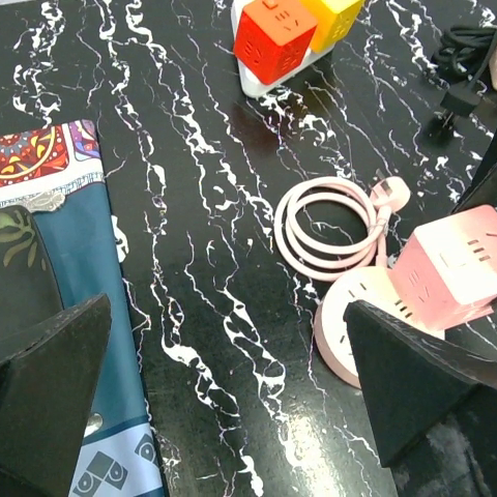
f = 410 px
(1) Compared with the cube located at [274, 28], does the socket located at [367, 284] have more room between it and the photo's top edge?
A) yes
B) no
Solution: A
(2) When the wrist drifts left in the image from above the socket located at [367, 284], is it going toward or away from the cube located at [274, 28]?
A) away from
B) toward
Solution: B
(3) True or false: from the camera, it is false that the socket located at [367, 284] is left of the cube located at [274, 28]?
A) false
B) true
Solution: B
